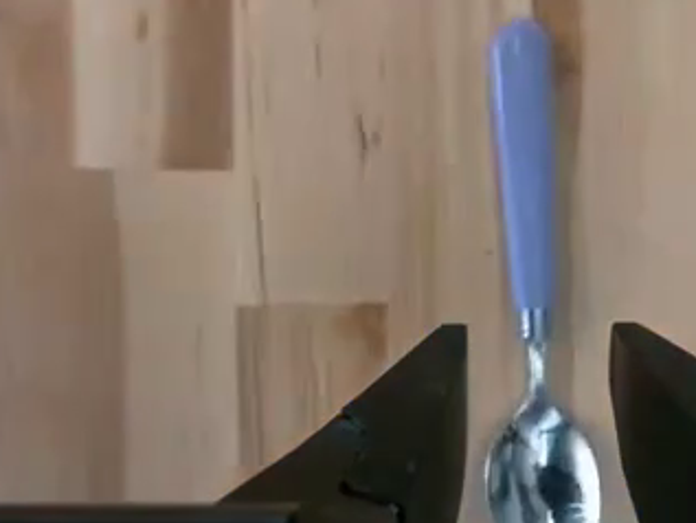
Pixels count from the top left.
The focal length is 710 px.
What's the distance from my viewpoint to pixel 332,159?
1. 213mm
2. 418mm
1. 213mm
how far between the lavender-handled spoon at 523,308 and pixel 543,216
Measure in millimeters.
29mm
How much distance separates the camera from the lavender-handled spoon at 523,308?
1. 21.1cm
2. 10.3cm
1. 21.1cm
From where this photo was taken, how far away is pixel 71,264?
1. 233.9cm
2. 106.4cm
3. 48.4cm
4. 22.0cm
4. 22.0cm
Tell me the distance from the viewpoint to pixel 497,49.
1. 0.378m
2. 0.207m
2. 0.207m
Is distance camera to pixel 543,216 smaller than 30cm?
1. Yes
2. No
1. Yes
